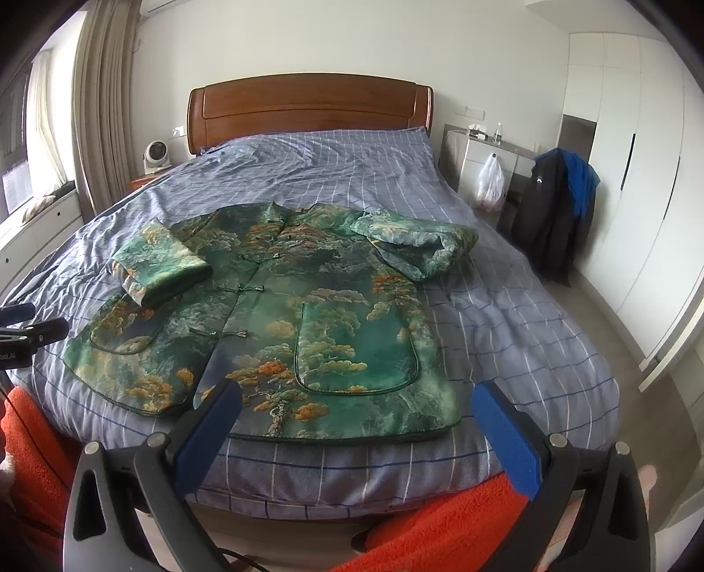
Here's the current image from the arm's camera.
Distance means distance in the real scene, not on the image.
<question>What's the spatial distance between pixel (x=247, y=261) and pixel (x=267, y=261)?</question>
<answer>Close to 39 mm.</answer>
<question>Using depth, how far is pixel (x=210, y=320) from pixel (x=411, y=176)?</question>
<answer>Around 1134 mm, point to point.</answer>
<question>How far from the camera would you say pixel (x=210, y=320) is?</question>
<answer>Pixel (x=210, y=320) sits about 316 mm away.</answer>
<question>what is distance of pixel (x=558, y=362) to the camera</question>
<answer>Looks like 323 mm.</answer>
